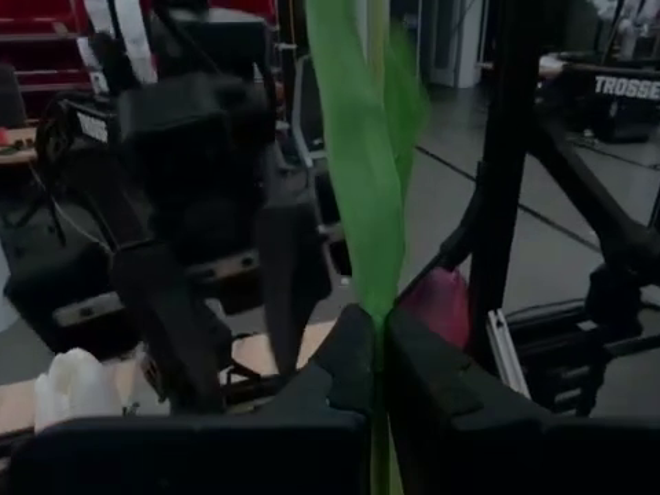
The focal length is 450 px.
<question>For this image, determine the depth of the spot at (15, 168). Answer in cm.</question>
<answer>234.0 cm</answer>
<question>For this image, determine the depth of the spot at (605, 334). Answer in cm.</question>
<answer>63.3 cm</answer>
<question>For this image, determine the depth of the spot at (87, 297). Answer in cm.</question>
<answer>22.1 cm</answer>
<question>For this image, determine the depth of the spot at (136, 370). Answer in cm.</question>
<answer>60.7 cm</answer>
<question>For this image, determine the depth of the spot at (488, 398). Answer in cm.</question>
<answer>6.2 cm</answer>
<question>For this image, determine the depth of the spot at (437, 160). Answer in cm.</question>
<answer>439.2 cm</answer>
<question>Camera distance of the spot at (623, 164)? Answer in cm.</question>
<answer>407.3 cm</answer>
